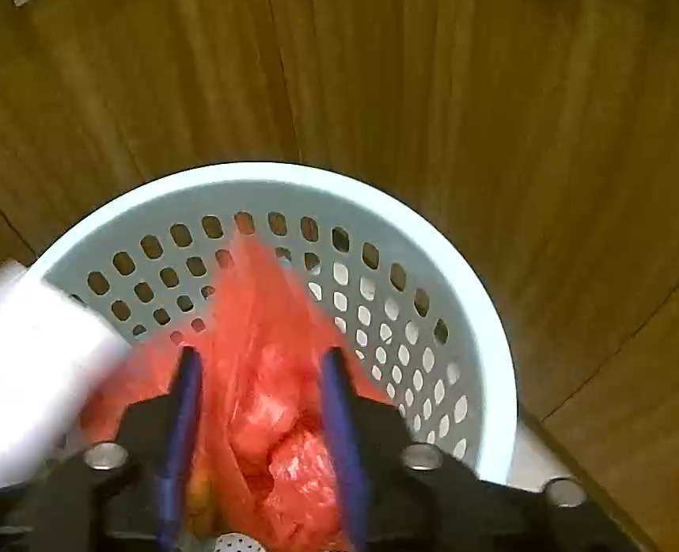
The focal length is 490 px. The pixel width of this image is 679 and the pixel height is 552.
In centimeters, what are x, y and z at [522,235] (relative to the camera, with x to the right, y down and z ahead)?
(20.7, -4.2, 52.0)

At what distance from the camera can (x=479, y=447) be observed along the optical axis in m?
0.183

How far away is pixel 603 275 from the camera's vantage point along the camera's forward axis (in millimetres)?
445

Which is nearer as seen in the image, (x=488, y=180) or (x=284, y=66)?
(x=488, y=180)

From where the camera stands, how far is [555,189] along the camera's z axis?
0.438 meters

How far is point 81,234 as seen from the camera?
0.256 m

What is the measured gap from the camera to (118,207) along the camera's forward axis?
26.5 cm

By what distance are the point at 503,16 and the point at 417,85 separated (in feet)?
0.533

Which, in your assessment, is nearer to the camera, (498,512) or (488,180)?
(498,512)

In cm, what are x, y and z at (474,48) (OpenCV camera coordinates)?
(13.3, -20.7, 41.0)

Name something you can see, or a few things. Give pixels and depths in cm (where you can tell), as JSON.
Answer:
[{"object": "pale blue perforated plastic basket", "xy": [488, 367], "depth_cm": 19.9}, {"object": "crumpled red plastic bag", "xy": [267, 399]}]

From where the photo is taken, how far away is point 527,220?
0.499 meters

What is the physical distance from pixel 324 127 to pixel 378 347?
47.9 cm

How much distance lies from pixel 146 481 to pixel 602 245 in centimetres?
46.0

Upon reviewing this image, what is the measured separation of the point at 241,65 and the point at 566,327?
19.94 inches

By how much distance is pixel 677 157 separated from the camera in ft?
0.990

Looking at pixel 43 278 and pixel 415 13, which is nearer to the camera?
pixel 43 278

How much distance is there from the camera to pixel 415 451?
0.282 ft
